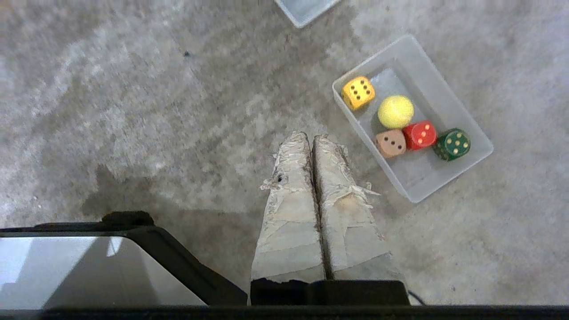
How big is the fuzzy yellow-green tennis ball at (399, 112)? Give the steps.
Physical size: about 6.4 cm
Endpoints: (378, 112), (413, 112)
Size in pixels = 413 - 378 = 35 px
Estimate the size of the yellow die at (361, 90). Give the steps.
Physical size: about 5.7 cm
Endpoints: (344, 100), (371, 85)
Size in pixels = sqrt((371 - 344)^2 + (100 - 85)^2) = 31 px
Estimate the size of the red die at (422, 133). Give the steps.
Physical size: about 5.6 cm
Endpoints: (405, 139), (435, 130)
Size in pixels = sqrt((435 - 405)^2 + (139 - 130)^2) = 31 px
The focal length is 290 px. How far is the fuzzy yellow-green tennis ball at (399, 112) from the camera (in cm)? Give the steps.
Distance from the camera = focal length * physical size / size in pixels = 290 * 6.4 / 35 = 53.0 cm
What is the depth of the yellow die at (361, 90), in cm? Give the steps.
Distance from the camera = focal length * physical size / size in pixels = 290 * 5.7 / 31 = 53.3 cm
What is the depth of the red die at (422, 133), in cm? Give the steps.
Distance from the camera = focal length * physical size / size in pixels = 290 * 5.6 / 31 = 52.4 cm
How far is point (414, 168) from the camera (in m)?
0.581
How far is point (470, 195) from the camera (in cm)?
58.1
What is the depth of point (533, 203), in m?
0.576
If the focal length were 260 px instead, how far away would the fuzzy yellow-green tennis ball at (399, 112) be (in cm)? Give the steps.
Distance from the camera = focal length * physical size / size in pixels = 260 * 6.4 / 35 = 47.5 cm
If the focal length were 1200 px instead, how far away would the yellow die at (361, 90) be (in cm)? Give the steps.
Distance from the camera = focal length * physical size / size in pixels = 1200 * 5.7 / 31 = 220.6 cm
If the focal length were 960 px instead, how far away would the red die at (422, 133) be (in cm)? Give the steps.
Distance from the camera = focal length * physical size / size in pixels = 960 * 5.6 / 31 = 173.4 cm
